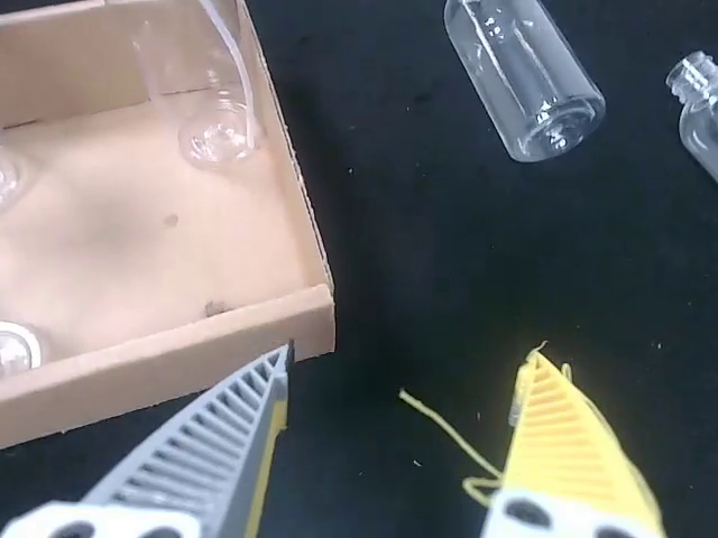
Quick one: the spot at (314, 117) nearer the lens than the spot at (397, 417)?
No.
Quick one: the spot at (102, 256) nearer the lens than the spot at (616, 43)?
Yes.
Quick one: the spot at (202, 161) nearer the lens than the spot at (200, 337)?
No.
